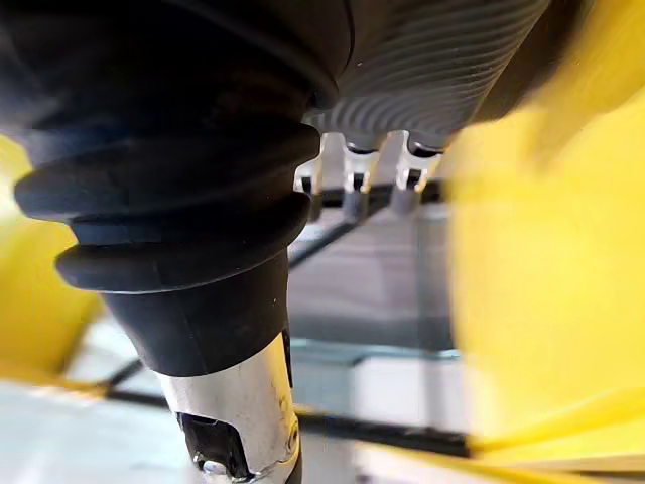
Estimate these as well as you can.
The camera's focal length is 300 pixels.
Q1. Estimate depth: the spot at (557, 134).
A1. 15.7 cm.

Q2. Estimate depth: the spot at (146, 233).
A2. 5.9 cm.

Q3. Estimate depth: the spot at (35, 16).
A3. 3.5 cm.

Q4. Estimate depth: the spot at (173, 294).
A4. 6.7 cm.

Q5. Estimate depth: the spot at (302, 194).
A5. 7.9 cm.

